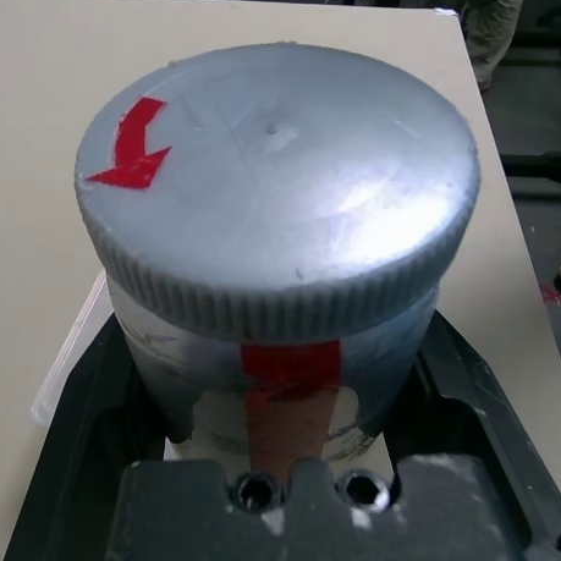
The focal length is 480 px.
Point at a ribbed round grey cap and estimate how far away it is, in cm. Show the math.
Position in the image: (278, 193)
Endpoints: (77, 193), (477, 193)
Size in pixels = 477 - 77 = 400 px
True size ≈ 5.2 cm
Distance = focal length × true size / size in pixels = 480 × 5.2 / 400 = 6.2 cm
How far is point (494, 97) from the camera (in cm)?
180.4
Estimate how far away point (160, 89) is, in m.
0.076
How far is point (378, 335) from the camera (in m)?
0.065
